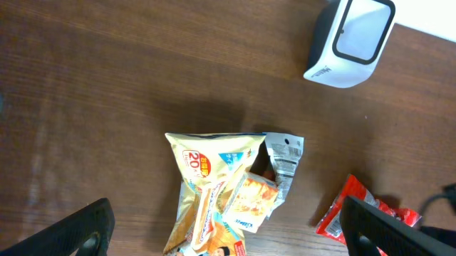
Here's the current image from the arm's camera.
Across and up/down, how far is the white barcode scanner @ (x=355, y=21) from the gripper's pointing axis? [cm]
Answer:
17.2 cm to the right, 6.6 cm up.
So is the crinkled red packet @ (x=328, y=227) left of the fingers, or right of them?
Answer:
Right.
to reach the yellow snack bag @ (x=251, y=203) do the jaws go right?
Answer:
Yes.
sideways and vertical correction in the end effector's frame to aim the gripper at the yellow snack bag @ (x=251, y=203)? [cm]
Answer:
3.0 cm to the right, 15.4 cm down.
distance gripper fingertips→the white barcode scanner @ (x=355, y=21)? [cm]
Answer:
32.9 cm.
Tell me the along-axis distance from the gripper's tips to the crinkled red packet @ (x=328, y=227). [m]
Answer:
0.204 m.
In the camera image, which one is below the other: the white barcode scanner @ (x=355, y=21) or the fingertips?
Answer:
The fingertips.
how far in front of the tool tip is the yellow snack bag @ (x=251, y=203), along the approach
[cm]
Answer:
16.3 cm.
